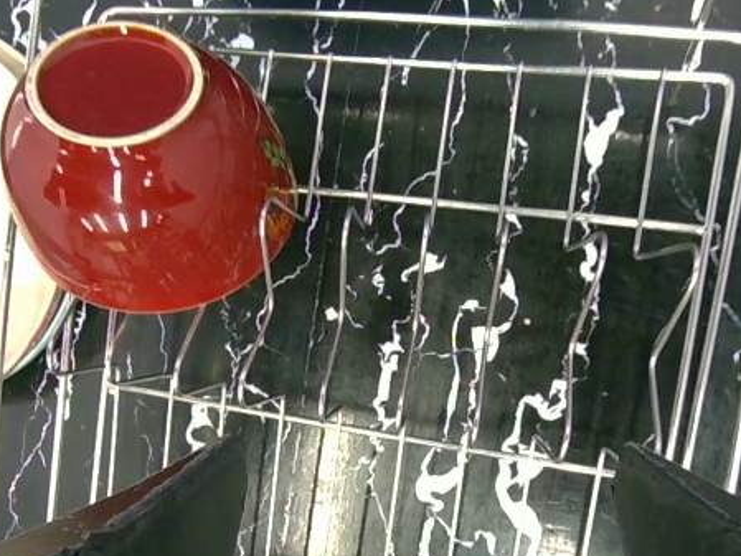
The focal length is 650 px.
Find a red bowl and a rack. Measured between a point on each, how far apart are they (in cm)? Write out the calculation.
Red bowl: at (147, 160), depth ≈ 22.0 cm
Rack: at (705, 240), depth ≈ 29.2 cm
Offset in the image plane ≈ 22.2 cm
Depth offset = 29.2 - 22.0 = 7.2 cm
Total distance = √(offset in the image plane² + depth offset²) = √(22.2² + 7.2²) = 23.3 cm
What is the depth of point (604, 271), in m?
0.30
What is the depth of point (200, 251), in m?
0.24
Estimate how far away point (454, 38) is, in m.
0.31
